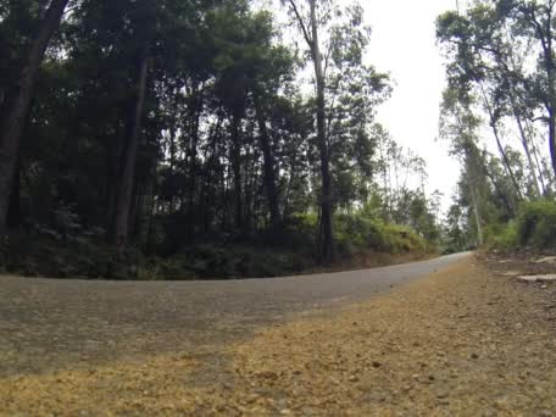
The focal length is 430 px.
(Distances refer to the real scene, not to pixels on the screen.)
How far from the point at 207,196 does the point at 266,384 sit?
1571cm

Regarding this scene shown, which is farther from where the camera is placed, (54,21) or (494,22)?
(494,22)

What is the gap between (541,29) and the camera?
13.7 meters

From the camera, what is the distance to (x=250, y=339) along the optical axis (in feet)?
10.5

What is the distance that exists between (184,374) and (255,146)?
16.7 metres

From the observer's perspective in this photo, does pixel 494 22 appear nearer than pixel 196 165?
Yes

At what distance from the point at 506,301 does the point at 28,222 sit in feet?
40.2

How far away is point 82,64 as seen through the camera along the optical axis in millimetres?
14317

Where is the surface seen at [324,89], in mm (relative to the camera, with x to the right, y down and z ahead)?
(2048, -5143, 18426)

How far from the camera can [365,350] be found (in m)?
2.71

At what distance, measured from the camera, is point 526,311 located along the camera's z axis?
11.0 ft

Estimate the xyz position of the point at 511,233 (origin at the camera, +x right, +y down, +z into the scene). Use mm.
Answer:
(7077, 759, 12462)

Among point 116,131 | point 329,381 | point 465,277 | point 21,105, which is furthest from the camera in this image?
point 116,131

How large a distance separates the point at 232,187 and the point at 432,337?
1644 cm

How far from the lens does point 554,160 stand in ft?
44.2

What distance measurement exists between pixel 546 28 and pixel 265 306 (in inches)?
568

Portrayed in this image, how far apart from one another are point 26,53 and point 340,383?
38.5 ft

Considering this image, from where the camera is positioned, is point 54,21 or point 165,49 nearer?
point 54,21

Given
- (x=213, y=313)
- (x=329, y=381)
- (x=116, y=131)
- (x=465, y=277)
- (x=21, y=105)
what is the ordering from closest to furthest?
(x=329, y=381) → (x=213, y=313) → (x=465, y=277) → (x=21, y=105) → (x=116, y=131)

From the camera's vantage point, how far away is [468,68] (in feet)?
50.7

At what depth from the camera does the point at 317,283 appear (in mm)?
8137

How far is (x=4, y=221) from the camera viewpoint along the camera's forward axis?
9625mm

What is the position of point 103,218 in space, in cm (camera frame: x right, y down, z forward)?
(-637, 38, 1626)
